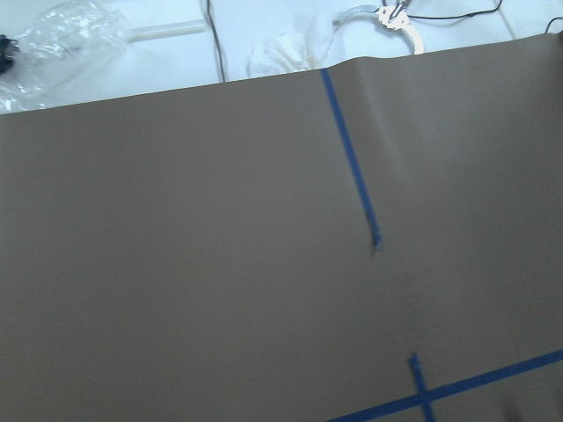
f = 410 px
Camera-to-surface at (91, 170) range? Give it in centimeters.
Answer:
around 45.4 cm
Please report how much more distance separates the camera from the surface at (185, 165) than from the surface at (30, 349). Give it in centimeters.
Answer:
around 7.7 cm
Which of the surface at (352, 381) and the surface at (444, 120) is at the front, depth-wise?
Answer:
the surface at (352, 381)
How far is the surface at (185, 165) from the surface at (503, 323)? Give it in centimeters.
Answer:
around 38.6 cm
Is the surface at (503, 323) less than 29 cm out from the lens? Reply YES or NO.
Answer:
NO
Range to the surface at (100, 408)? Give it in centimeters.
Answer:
around 37.6 cm
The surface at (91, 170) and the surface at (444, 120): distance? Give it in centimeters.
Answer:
around 42.5 cm
